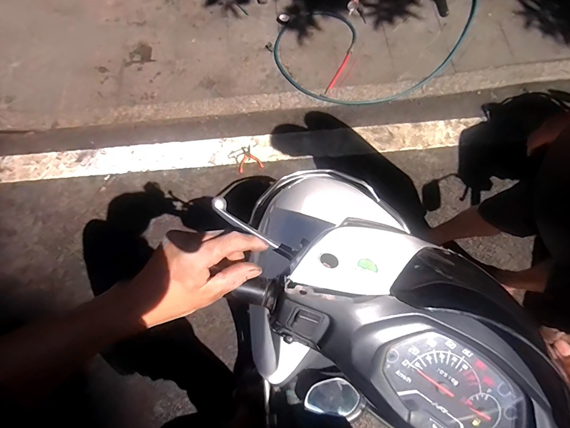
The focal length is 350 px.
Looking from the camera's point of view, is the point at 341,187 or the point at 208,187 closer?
the point at 341,187

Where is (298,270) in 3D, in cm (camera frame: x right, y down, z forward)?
(1.3, 5.6, 35.3)

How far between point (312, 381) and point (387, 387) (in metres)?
0.606

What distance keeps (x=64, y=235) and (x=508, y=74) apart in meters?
2.182

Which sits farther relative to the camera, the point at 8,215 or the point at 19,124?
the point at 19,124

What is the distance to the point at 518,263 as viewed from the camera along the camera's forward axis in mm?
1418

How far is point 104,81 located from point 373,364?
7.075 feet

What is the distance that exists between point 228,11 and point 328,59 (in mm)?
650

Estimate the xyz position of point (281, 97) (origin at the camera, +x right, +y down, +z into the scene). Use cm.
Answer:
(-1.7, -59.1, 177.3)

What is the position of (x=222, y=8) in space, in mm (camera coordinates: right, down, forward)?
(-356, -1178, 2007)

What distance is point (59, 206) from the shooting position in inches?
60.32

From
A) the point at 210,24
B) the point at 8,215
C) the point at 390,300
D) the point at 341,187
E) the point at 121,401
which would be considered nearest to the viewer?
the point at 390,300

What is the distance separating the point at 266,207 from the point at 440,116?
1167 mm

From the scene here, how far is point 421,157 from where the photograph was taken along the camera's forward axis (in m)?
1.612

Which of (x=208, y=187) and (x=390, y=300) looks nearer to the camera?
(x=390, y=300)

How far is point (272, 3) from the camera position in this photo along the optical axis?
2.011 meters

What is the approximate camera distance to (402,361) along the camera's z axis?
0.378m

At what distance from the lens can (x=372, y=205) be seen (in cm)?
92.6

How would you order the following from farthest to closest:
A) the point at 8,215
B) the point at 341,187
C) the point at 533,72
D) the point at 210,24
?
the point at 210,24 > the point at 533,72 > the point at 8,215 > the point at 341,187

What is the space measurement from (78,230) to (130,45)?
1.158 metres

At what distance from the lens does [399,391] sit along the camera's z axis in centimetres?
37.6

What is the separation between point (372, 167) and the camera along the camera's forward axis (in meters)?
1.645

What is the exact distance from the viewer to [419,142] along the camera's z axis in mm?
1641
